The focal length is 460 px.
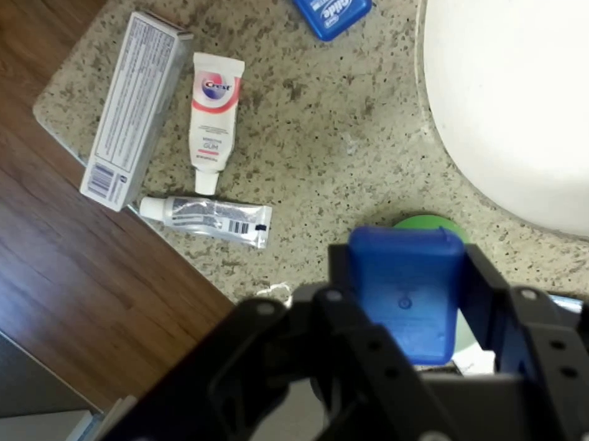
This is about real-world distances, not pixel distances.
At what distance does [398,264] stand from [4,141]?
4.888ft

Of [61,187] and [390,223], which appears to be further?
[61,187]

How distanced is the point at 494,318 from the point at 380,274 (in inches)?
1.53

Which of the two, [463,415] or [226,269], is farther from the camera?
[226,269]

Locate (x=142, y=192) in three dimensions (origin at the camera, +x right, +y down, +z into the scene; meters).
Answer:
(-0.125, -0.023, 0.382)

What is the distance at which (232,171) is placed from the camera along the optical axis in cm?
36.2

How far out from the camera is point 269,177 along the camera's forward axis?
0.358m

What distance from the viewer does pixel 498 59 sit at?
0.396 meters

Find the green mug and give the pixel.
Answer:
(430,222)

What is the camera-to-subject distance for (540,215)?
35.3cm

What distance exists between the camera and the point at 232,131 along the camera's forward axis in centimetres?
34.0

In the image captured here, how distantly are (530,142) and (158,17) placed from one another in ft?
1.059

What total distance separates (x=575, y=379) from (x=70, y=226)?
1542mm

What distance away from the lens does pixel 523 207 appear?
34.7 cm

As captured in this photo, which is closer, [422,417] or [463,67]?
[422,417]

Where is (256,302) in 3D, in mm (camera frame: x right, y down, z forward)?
(-10, 21, 119)

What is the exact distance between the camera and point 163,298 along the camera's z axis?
1.501 metres

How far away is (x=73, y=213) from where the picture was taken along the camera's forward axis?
141.7cm
